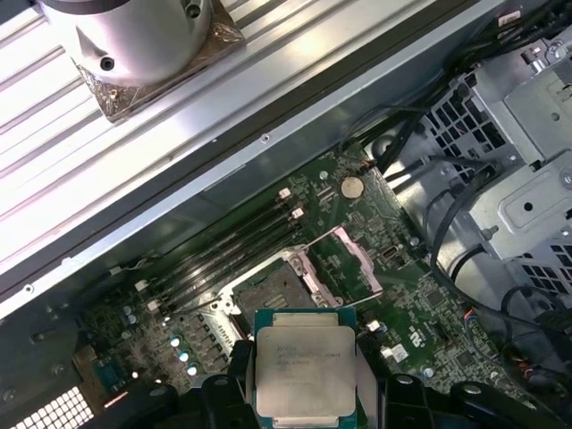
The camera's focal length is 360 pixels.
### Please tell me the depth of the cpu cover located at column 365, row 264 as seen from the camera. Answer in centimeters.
~26.5 cm

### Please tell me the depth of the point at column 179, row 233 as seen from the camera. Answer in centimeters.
~30.2 cm

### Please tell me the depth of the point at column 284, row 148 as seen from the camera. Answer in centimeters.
~23.2 cm

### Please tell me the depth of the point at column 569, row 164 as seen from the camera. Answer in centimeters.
~23.7 cm

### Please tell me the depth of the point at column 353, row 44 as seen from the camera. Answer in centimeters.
~35.3 cm

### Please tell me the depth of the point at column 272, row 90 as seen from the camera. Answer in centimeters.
~35.3 cm

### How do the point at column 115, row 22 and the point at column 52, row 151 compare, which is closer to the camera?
The point at column 115, row 22

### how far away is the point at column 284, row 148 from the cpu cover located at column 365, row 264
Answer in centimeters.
~10.6 cm

